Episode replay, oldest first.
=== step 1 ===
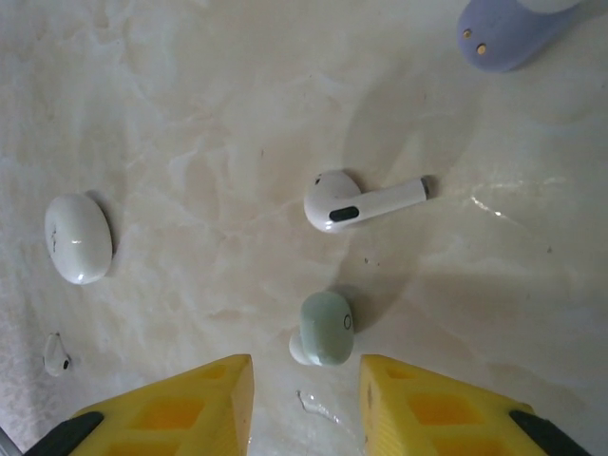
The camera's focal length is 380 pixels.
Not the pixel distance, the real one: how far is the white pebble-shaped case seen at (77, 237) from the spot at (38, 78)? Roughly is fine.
12 cm.

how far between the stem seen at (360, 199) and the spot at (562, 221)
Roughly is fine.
4 cm.

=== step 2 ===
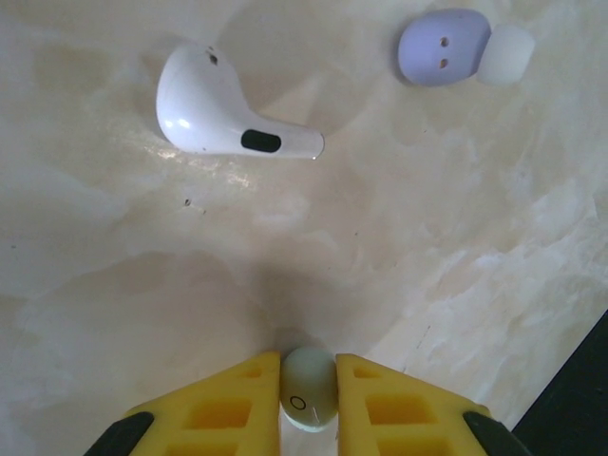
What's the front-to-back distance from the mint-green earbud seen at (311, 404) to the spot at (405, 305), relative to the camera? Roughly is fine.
3 cm.

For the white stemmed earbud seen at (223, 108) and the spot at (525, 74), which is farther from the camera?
The spot at (525, 74).

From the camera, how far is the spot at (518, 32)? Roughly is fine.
7 cm.

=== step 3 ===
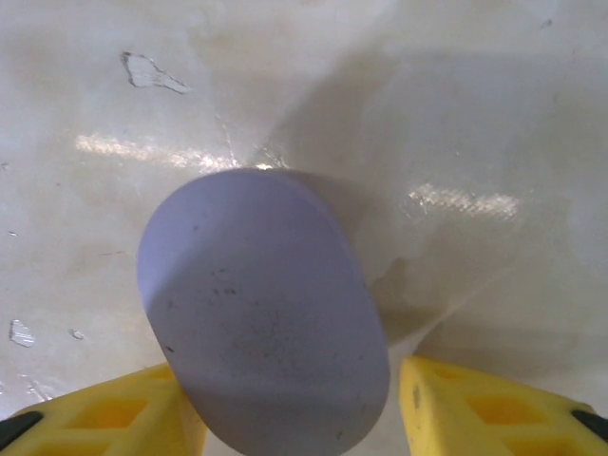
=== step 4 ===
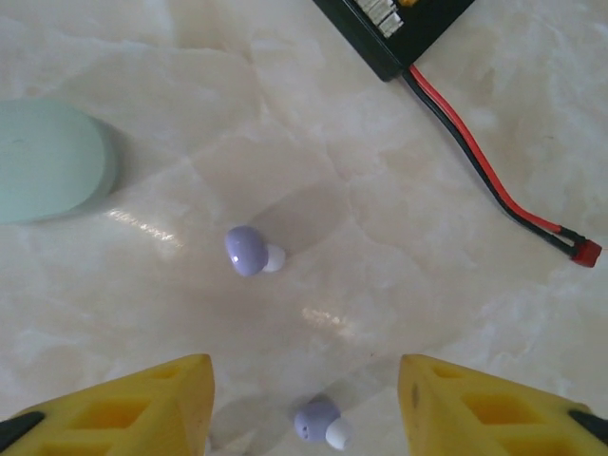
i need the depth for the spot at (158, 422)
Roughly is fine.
6 cm.

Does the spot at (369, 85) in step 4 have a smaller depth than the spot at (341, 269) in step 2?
No.

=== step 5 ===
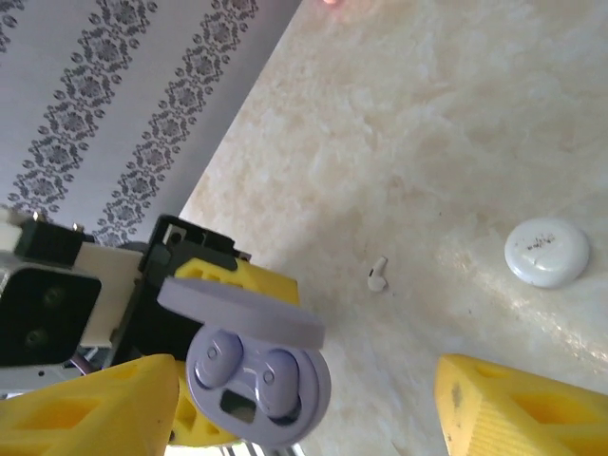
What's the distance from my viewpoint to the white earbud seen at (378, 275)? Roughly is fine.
35 cm.

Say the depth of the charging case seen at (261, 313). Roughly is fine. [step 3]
7 cm.

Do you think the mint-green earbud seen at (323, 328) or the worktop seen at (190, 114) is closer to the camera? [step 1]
The mint-green earbud.

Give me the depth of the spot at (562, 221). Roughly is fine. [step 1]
7 cm.

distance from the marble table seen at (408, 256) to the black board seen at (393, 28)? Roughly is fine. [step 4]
10 cm.

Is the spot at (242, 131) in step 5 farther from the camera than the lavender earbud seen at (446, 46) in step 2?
Yes.

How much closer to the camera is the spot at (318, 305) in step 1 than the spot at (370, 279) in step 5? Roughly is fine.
24 cm.

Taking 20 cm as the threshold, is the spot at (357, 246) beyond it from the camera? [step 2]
No.

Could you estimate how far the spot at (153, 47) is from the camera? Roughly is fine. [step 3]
8 cm.

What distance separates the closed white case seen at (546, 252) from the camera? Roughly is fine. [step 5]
25 cm.

